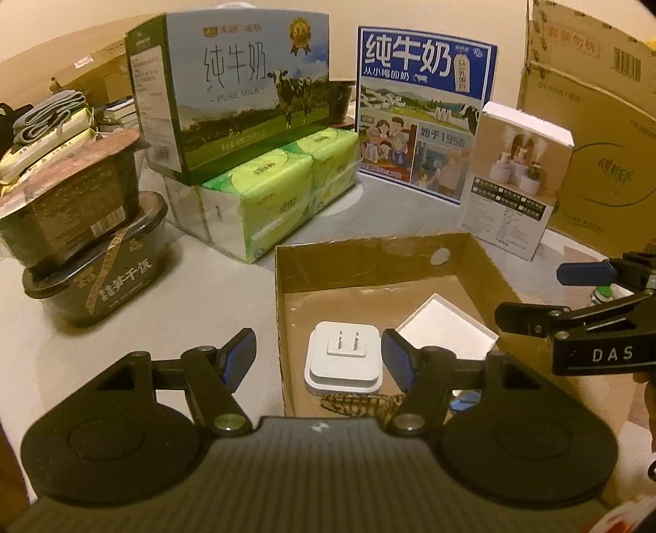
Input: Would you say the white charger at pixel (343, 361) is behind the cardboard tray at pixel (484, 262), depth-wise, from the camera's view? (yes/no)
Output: no
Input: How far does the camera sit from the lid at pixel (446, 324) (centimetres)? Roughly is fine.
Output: 28
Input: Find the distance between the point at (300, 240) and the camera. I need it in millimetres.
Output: 397
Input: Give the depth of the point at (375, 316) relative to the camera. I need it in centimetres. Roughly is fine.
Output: 30
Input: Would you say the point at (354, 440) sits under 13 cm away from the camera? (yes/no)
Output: yes
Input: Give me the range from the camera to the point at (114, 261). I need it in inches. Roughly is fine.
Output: 11
